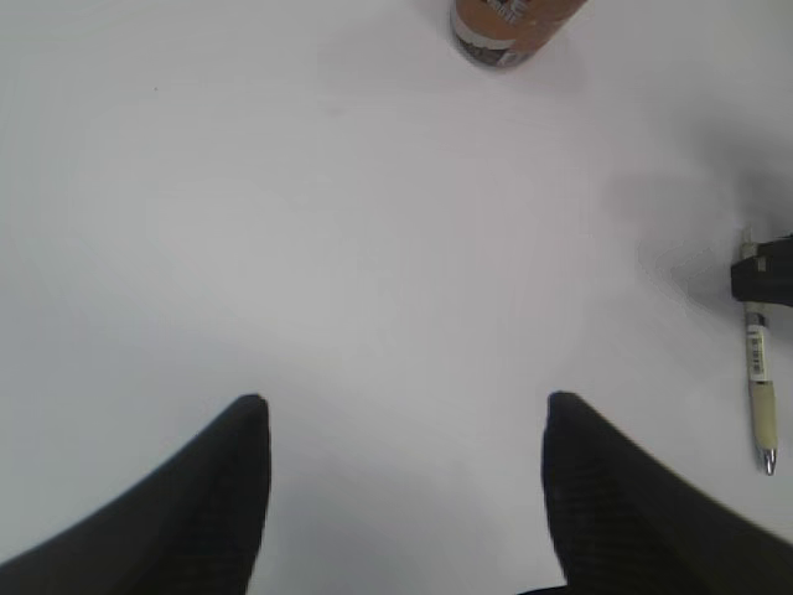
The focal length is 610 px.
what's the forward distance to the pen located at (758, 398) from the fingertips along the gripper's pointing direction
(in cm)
20.6cm

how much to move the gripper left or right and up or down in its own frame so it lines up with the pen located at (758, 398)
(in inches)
8.1in right and 4.7in down

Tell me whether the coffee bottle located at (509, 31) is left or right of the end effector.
right

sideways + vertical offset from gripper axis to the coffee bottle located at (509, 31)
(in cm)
5.2cm right and 7.7cm up

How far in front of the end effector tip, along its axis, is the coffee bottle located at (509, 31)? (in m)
0.225m

